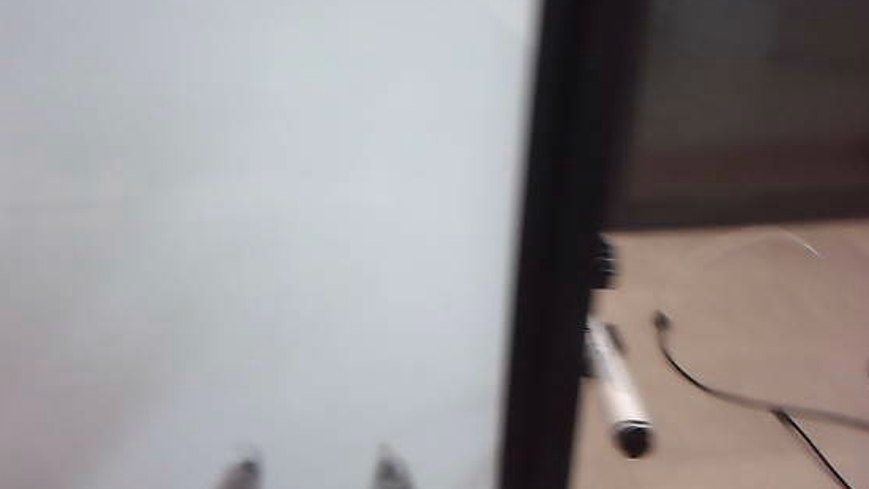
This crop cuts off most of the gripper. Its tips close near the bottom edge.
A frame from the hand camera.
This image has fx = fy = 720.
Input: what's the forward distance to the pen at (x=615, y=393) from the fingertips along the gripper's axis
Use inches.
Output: 6.6 inches in the pointing direction.
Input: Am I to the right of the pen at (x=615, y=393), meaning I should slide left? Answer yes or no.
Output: No.
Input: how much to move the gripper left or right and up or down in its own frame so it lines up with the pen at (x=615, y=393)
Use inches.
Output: Move the gripper 4.3 inches right and 6.4 inches down.
